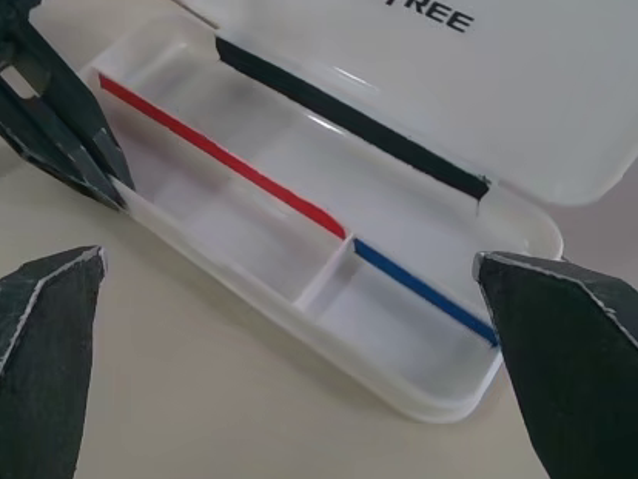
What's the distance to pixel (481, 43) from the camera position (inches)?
8.3
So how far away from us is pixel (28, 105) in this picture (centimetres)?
20.2
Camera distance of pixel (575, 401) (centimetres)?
8.1
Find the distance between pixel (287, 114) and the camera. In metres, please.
0.276
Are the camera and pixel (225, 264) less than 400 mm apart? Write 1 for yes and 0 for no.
1
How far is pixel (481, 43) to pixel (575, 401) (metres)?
0.157
